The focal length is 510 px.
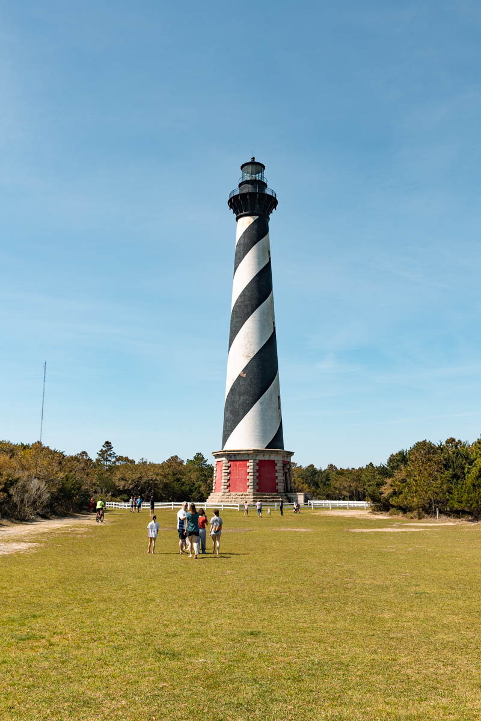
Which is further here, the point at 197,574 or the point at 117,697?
the point at 197,574

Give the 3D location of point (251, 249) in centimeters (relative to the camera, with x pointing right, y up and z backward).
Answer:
(106, 1055, -4856)

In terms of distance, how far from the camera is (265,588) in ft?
35.7

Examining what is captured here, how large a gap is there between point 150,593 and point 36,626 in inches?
111

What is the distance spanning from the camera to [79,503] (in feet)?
132

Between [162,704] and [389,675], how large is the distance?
271 centimetres

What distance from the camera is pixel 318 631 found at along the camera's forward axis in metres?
7.82

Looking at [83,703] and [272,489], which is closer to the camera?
[83,703]

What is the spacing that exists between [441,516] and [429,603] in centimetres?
2372

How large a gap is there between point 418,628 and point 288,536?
1442 cm

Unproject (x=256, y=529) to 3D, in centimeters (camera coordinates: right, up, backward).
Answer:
(81, -859, -2602)

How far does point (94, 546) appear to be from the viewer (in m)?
18.1

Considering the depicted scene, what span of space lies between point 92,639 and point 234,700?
285 centimetres

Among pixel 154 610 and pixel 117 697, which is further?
pixel 154 610

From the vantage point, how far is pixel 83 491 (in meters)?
41.0

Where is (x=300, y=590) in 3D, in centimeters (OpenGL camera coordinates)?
(126, -481, -1068)

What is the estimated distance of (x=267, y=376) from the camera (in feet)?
152

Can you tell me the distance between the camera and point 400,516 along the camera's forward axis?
113ft

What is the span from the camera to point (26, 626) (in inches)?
313

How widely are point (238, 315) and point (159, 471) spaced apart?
24.5 meters

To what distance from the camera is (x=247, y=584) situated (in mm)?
11250

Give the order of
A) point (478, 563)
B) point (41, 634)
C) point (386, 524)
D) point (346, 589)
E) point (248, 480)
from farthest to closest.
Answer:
point (248, 480) → point (386, 524) → point (478, 563) → point (346, 589) → point (41, 634)

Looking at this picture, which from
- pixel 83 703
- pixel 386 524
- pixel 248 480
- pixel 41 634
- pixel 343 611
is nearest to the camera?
pixel 83 703
